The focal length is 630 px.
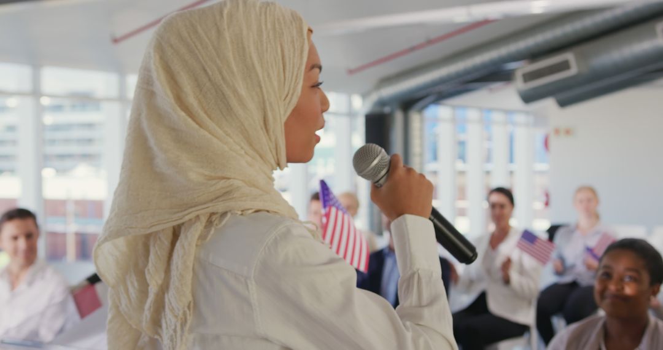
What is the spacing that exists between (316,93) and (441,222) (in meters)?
0.38

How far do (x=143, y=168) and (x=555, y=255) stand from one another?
18.0ft

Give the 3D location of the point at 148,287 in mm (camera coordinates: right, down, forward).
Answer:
(-298, 183, 1032)

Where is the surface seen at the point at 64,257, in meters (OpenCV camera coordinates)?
(-5.54, 1.71, 13.14)

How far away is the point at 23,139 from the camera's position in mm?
8398

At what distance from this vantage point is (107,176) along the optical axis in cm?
917

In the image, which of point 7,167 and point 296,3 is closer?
point 296,3

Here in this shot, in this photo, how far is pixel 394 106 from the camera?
35.5 ft

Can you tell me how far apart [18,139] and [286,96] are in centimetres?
853

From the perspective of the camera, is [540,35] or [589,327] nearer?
[589,327]

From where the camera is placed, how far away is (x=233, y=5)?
97 cm

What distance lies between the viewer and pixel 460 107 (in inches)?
585

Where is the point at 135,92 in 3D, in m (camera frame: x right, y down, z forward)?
(-0.31, -0.13, 1.00)

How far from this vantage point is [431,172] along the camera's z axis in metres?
15.2

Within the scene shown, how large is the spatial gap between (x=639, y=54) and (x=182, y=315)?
6.58 m

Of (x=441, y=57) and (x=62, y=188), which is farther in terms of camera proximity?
(x=62, y=188)

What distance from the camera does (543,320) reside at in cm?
516

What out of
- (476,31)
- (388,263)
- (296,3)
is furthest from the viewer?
(476,31)

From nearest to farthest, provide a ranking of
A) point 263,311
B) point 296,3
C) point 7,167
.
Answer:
point 263,311
point 296,3
point 7,167

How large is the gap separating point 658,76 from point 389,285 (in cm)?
633

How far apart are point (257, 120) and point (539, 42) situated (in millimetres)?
6869

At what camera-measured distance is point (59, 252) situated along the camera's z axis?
1328 centimetres

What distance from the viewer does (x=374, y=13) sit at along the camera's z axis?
656cm
